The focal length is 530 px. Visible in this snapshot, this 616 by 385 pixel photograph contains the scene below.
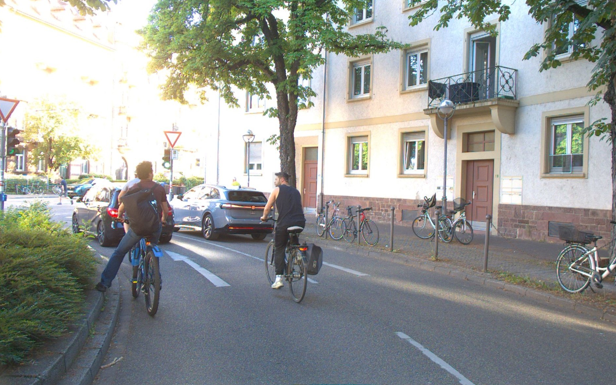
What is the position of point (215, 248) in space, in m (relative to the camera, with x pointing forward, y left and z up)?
(13.02, 2.28, -1.31)

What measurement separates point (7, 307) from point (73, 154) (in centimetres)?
4791

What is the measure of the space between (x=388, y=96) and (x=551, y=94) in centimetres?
709

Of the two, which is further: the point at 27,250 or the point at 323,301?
the point at 323,301

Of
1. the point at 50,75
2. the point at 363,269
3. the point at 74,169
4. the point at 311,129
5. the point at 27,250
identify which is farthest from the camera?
the point at 74,169

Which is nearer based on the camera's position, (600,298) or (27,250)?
(27,250)

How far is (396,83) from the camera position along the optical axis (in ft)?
67.4

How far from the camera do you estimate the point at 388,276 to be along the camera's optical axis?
374 inches

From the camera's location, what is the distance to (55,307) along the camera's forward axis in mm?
4580

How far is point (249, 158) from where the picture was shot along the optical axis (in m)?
23.7

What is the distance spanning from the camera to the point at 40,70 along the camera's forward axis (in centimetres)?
5100

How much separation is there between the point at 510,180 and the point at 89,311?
13846 millimetres

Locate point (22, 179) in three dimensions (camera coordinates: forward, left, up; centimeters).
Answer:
(4423, 2372, 101)

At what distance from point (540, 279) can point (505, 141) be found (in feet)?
28.0

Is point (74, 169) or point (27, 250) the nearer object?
point (27, 250)

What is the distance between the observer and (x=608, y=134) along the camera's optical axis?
390 inches

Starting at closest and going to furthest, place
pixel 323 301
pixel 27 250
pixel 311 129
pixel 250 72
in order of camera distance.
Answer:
1. pixel 27 250
2. pixel 323 301
3. pixel 250 72
4. pixel 311 129

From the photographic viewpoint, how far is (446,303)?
7.48 meters

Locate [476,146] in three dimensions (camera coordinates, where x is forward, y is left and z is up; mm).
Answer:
(18117, -5787, 1508)

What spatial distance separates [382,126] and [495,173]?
5.66m

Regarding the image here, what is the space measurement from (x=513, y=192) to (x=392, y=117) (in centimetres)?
612

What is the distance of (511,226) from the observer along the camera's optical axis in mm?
16010

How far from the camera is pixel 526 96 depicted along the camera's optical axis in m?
15.7
